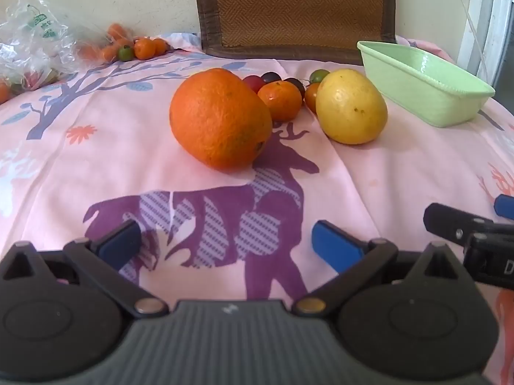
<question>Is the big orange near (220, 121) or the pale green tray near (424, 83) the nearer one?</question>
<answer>the big orange</answer>
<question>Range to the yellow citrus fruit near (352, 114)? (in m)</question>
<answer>0.184 m</answer>
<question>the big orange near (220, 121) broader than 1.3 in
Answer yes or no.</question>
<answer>yes</answer>
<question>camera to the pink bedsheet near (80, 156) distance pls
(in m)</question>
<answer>0.206 m</answer>
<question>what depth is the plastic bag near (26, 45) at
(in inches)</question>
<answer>13.3 in</answer>
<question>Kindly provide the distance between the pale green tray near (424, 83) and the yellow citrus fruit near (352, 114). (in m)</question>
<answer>0.129 m</answer>
